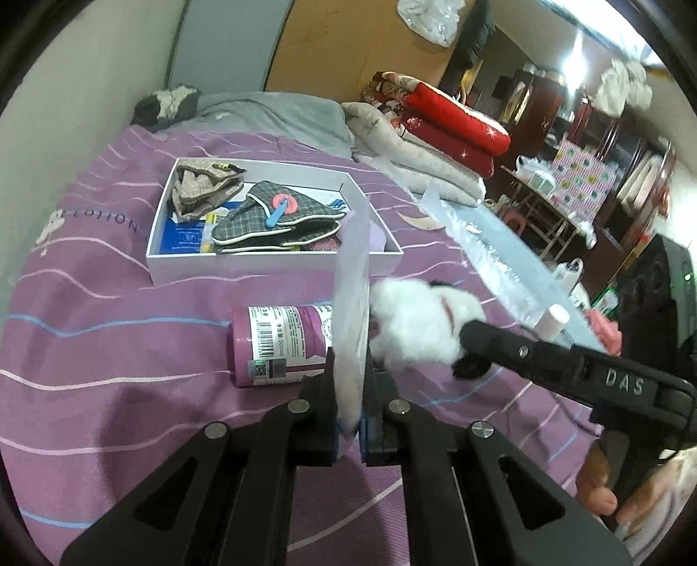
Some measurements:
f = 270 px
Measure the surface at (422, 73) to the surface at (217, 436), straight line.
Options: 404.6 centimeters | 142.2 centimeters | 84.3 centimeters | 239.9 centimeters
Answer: 142.2 centimeters
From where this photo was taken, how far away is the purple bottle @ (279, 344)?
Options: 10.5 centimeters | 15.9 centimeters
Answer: 15.9 centimeters
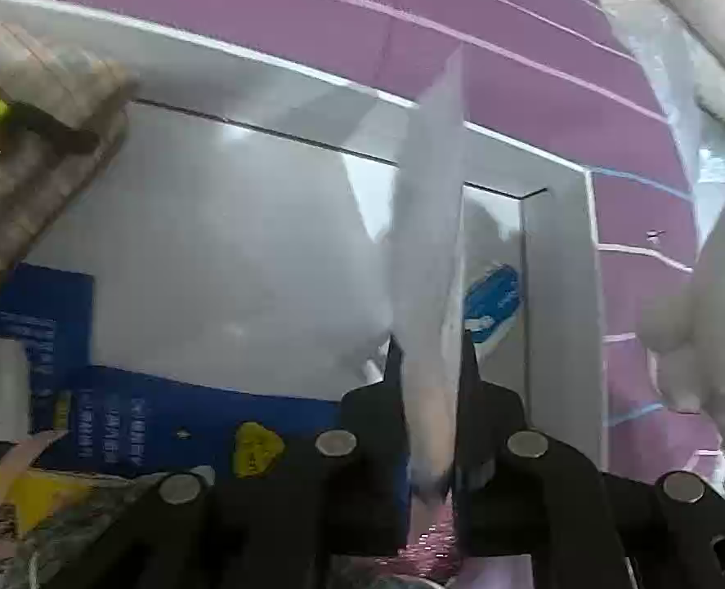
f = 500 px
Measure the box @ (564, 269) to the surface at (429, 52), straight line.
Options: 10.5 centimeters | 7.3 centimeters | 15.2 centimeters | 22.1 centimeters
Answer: 10.5 centimeters
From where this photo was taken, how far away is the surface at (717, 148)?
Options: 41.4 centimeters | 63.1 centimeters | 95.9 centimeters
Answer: 63.1 centimeters
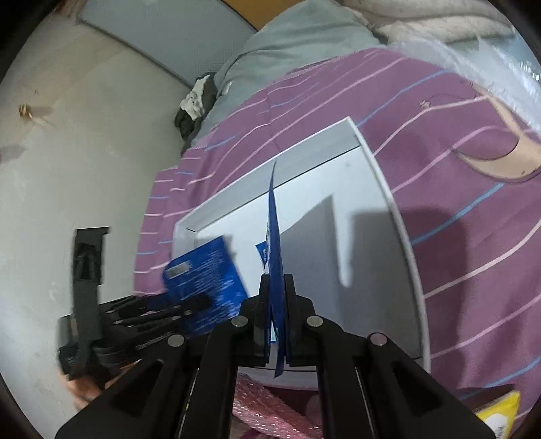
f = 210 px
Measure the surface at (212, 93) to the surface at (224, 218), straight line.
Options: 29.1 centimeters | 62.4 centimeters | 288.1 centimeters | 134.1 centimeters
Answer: 62.4 centimeters
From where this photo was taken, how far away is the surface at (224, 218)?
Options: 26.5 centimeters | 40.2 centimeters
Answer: 26.5 centimeters
